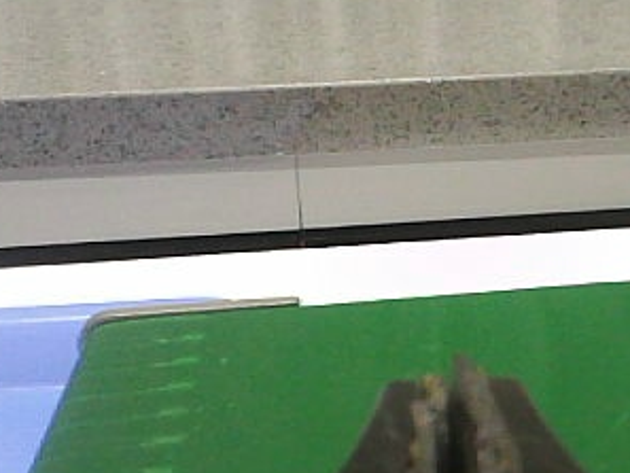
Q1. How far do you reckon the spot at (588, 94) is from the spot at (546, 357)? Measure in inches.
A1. ~9.1 in

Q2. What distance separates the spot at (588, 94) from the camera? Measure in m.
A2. ~0.541 m

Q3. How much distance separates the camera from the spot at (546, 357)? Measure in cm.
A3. ~35.3 cm

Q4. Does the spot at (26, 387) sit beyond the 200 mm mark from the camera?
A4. Yes

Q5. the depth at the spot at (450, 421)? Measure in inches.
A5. ~4.8 in

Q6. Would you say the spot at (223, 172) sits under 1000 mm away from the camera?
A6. Yes

